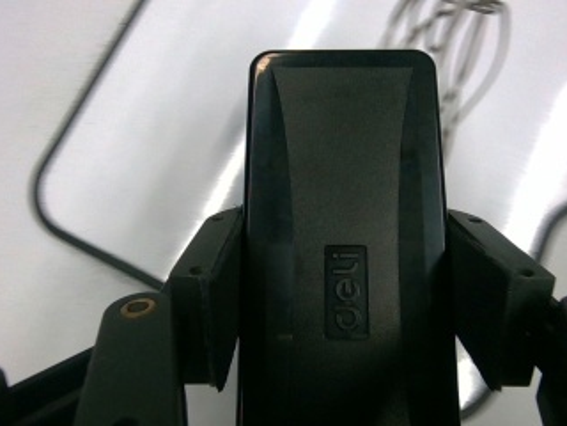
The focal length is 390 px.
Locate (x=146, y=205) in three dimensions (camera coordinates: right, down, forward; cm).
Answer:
(-4.6, -0.3, 13.4)

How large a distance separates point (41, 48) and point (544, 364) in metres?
0.19

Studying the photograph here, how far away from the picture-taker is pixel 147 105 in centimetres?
14.1

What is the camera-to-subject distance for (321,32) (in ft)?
0.45

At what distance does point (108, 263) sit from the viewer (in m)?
0.13

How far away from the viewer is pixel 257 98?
0.09 metres

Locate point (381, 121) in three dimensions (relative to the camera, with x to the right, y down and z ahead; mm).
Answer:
(22, -21, 86)

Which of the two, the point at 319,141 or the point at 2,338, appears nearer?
the point at 319,141

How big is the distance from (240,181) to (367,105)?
2.23 inches

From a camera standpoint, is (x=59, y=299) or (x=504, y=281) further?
(x=59, y=299)

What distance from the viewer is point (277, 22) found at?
140mm

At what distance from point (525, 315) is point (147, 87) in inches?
5.34

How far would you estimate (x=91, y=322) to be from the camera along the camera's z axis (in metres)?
0.13

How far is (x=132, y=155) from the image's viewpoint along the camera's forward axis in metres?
0.14

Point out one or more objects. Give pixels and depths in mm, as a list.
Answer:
- scribble (449, 36): 129 mm
- black eraser (344, 233): 81 mm

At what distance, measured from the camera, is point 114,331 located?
2.35 inches

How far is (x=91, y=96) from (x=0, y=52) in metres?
0.05

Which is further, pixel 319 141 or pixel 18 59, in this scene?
pixel 18 59
